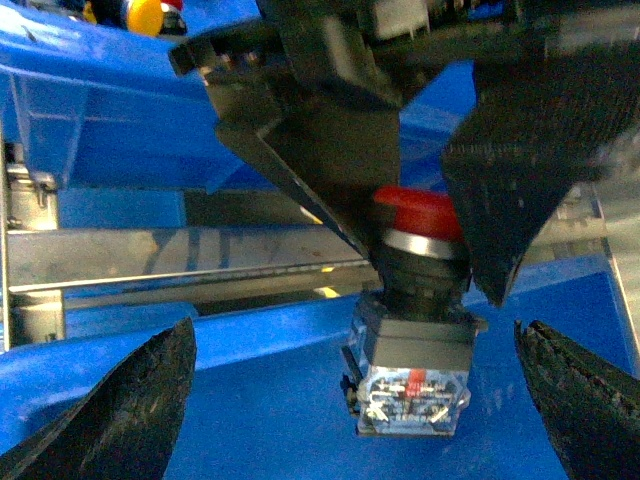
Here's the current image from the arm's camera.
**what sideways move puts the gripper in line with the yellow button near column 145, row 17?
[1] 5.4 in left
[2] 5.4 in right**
1

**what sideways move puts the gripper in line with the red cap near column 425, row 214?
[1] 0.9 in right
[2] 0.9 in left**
1

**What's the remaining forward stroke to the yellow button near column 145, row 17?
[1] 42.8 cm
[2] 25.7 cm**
2

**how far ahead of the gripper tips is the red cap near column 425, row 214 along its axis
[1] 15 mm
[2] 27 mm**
2

